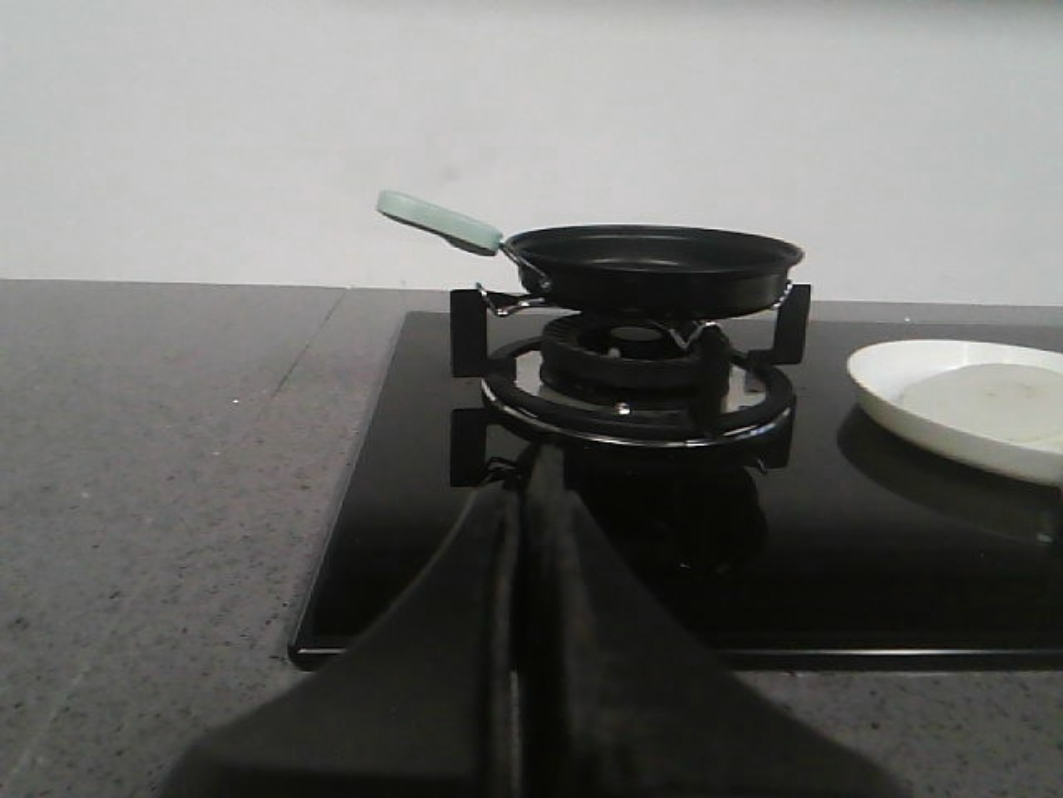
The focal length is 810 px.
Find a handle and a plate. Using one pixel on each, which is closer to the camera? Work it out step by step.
Handle: pixel (467, 233), depth ≈ 37.2 cm
Plate: pixel (975, 403), depth ≈ 46.8 cm
Compare the depths: 37.2 < 46.8
Answer: handle
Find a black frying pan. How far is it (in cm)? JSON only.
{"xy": [567, 265], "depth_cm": 37.8}
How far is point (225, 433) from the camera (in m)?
0.410
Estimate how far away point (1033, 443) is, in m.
0.416
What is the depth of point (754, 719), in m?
0.061
